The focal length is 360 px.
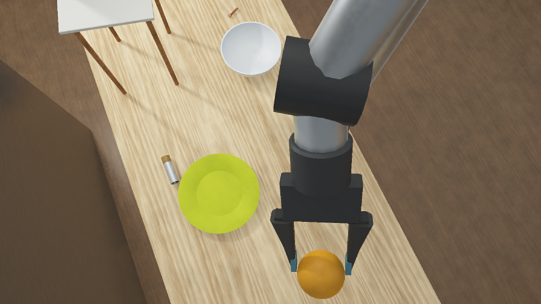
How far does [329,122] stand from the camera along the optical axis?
14.76 inches

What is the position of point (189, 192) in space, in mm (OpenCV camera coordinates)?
(-190, 96, 857)

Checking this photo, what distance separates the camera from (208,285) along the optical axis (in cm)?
80.9

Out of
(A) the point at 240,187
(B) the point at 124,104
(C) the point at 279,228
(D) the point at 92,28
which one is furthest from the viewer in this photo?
(B) the point at 124,104

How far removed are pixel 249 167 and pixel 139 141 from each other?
0.281 metres

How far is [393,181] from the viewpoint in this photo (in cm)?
162.2

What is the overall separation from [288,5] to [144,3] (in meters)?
1.330

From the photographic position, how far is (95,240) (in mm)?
1201

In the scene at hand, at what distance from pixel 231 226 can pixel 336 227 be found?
245 mm

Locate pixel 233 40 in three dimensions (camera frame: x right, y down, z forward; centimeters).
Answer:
(-9.7, -29.6, 96.2)

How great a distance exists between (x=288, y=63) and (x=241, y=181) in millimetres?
560

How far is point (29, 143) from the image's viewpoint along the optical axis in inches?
40.54

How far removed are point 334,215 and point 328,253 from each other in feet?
0.348

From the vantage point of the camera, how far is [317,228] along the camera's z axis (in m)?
0.853

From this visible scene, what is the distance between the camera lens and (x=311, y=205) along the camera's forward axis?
464 mm

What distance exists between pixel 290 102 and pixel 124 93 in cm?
70.1

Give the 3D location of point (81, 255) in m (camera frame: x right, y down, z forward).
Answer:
(-0.554, 0.303, 1.063)

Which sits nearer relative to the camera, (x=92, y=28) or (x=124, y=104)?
(x=92, y=28)

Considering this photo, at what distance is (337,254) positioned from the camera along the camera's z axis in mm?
838

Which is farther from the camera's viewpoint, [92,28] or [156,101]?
[156,101]

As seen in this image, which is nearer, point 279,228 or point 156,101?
point 279,228

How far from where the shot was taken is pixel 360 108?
13.78 inches

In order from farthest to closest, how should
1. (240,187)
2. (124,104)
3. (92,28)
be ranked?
(124,104), (240,187), (92,28)
